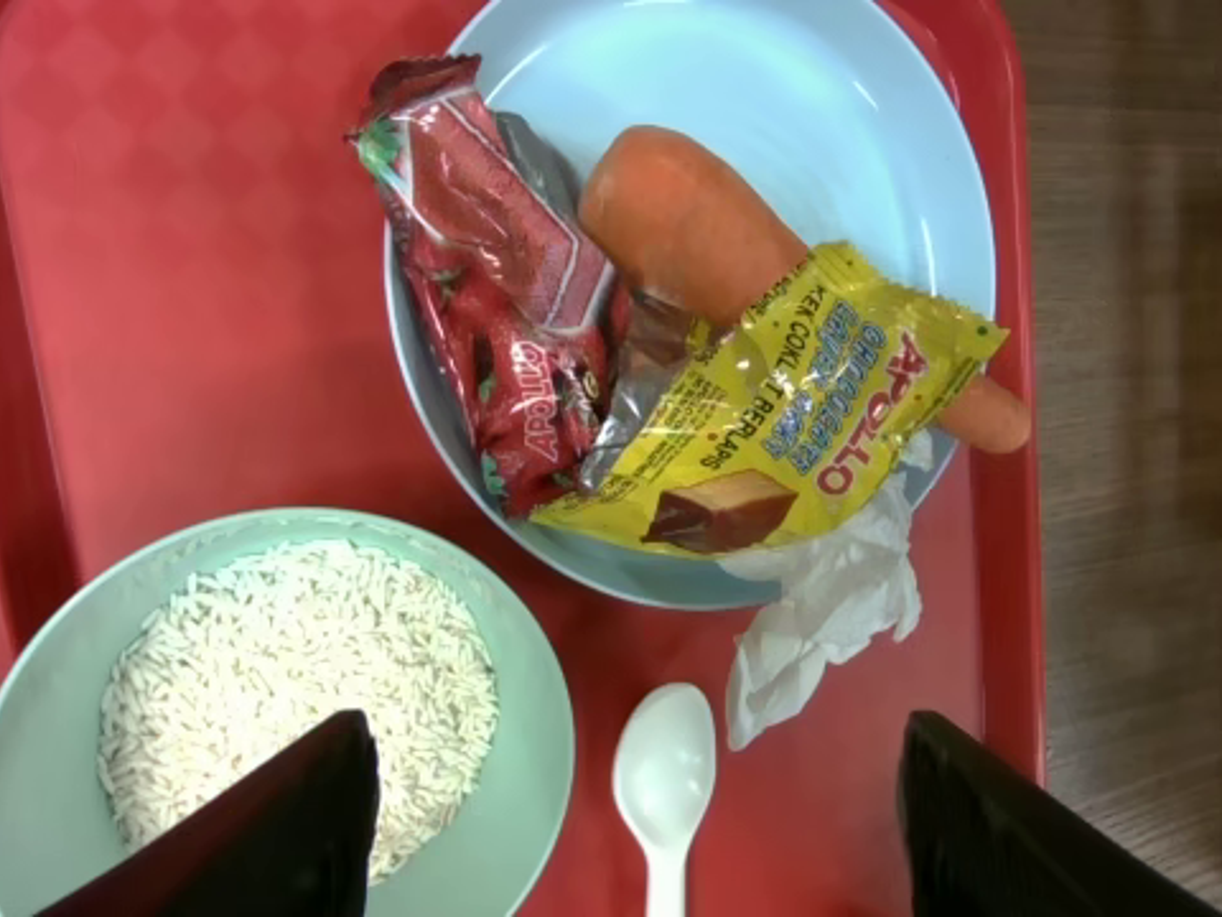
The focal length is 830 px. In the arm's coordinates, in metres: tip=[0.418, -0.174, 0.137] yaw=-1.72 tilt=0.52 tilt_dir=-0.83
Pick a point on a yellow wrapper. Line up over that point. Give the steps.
Yellow wrapper: pixel (759, 457)
Going straight down, the gripper lands at: (494, 583)
Offset right in the picture: about 0.051 m
Offset up in the picture: about 0.031 m
Picture right, in the arm's axes = (cos(yaw), sin(yaw)) = (cos(-1.72), sin(-1.72)) = (-0.149, -0.989)
Picture up, in the arm's axes = (-sin(yaw), cos(yaw)) = (0.989, -0.149)
Move = offset right * picture right + offset up * picture up = 0.051 * (-0.149, -0.989) + 0.031 * (0.989, -0.149) = (0.023, -0.055) m
Target = tip + move = (0.418, -0.174) + (0.023, -0.055) = (0.441, -0.229) m
Length of the move = sqrt(0.023^2 + (-0.055)^2) = 0.060 m
Lined up before moving (within 0.02 m)? 0.060 >= 0.02, so no
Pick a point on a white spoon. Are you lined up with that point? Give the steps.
White spoon: pixel (670, 737)
Going straight down, the gripper lands at: (494, 583)
Offset right in the picture: about 0.058 m
Offset up in the picture: about -0.056 m
Picture right, in the arm's axes = (cos(yaw), sin(yaw)) = (cos(-1.72), sin(-1.72)) = (-0.149, -0.989)
Picture up, in the arm's axes = (-sin(yaw), cos(yaw)) = (0.989, -0.149)
Move = offset right * picture right + offset up * picture up = 0.058 * (-0.149, -0.989) + (-0.056) * (0.989, -0.149) = (-0.064, -0.049) m
Target = tip + move = (0.418, -0.174) + (-0.064, -0.049) = (0.354, -0.223) m
Length of the move = sqrt((-0.064)^2 + (-0.049)^2) = 0.081 m
Lined up (within 0.02 m)? 0.081 >= 0.02, so no
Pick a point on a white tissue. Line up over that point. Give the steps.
White tissue: pixel (843, 574)
Going straight down, the gripper lands at: (494, 583)
Offset right in the picture: about 0.087 m
Offset up in the picture: about -0.001 m
Picture right, in the arm's axes = (cos(yaw), sin(yaw)) = (cos(-1.72), sin(-1.72)) = (-0.149, -0.989)
Picture up, in the arm's axes = (-sin(yaw), cos(yaw)) = (0.989, -0.149)
Move = offset right * picture right + offset up * picture up = 0.087 * (-0.149, -0.989) + (-0.001) * (0.989, -0.149) = (-0.014, -0.086) m
Target = tip + move = (0.418, -0.174) + (-0.014, -0.086) = (0.404, -0.260) m
Length of the move = sqrt((-0.014)^2 + (-0.086)^2) = 0.087 m
Lined up before moving (within 0.02 m)? 0.087 >= 0.02, so no
